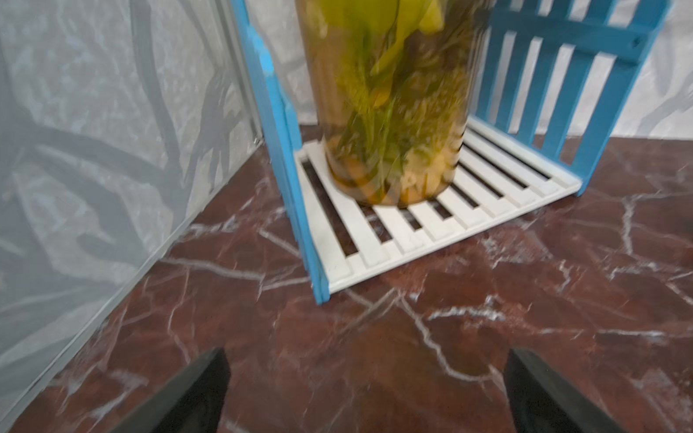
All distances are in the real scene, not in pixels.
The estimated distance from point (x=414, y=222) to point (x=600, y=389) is 6.3 in.
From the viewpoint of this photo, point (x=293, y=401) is 7.4 in away.
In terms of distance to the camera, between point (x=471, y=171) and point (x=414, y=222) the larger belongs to point (x=471, y=171).
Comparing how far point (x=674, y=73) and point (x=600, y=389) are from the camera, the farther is point (x=674, y=73).
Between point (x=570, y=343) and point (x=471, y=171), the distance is 6.9 in.
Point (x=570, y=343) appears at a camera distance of 7.6 in.
